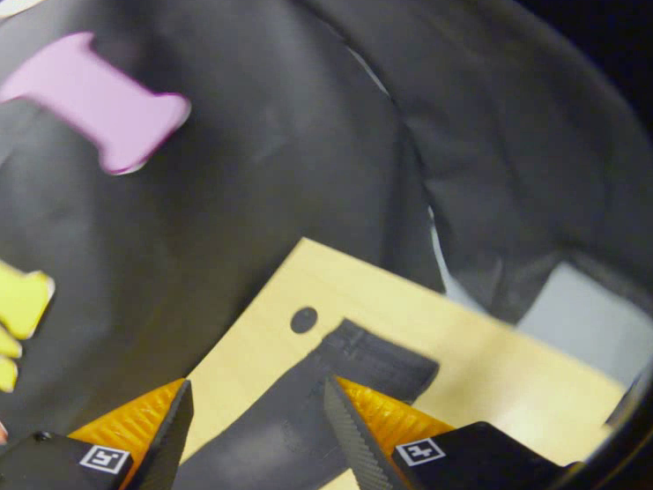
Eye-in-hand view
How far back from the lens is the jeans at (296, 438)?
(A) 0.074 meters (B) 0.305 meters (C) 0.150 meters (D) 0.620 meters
B

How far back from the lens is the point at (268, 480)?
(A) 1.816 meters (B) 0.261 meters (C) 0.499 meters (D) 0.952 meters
B

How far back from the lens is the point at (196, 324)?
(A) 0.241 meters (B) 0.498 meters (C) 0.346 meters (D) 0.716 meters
B

